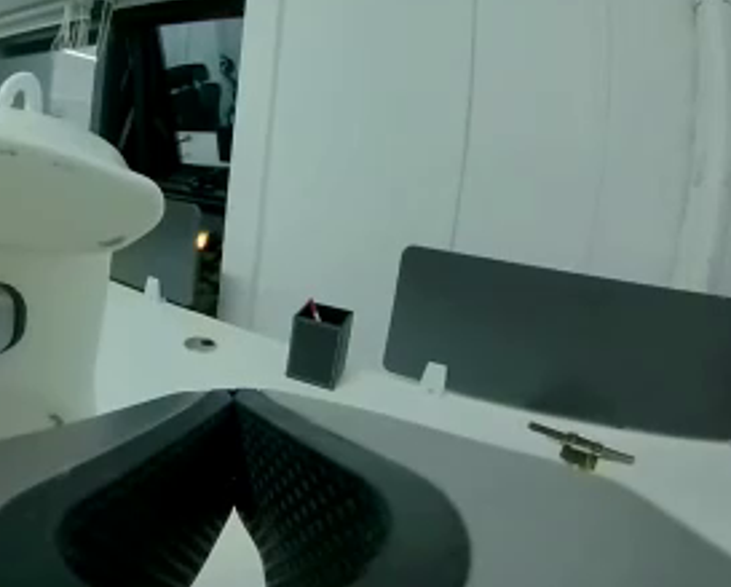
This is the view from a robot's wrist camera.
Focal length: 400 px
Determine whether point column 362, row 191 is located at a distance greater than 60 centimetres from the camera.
yes
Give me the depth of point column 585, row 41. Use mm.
758
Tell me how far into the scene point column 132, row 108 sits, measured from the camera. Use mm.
1345
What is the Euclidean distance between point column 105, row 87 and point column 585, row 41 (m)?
1.572
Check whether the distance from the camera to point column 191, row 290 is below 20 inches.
no
